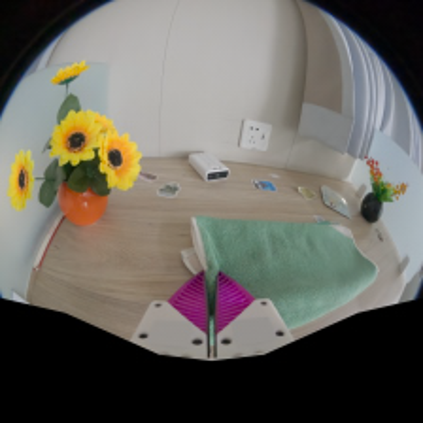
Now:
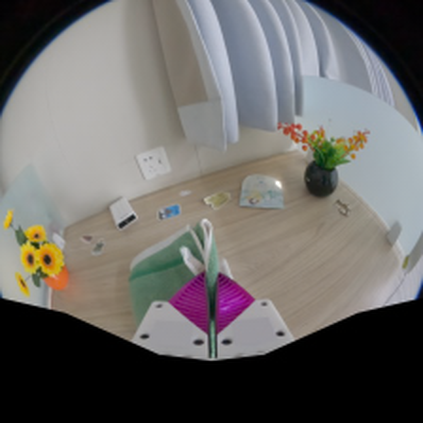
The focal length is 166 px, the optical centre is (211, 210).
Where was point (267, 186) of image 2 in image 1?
[338, 198]
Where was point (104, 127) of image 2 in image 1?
[230, 77]
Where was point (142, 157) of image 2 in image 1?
[250, 124]
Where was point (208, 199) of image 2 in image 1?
[300, 189]
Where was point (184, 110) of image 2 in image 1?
[312, 108]
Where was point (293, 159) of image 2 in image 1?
[348, 188]
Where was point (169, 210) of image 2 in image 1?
[263, 184]
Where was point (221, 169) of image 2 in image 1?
[300, 170]
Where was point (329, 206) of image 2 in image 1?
[372, 230]
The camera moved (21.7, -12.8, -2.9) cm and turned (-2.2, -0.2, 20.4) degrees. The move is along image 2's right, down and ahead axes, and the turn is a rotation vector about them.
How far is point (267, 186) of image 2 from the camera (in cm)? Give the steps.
In image 1: (338, 198)
Lens distortion: too large to triangulate
Depth by eye ≈ 44.9 cm
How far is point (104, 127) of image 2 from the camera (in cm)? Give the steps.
In image 1: (230, 77)
Lens distortion: too large to triangulate
Depth by eye ≈ 34.0 cm
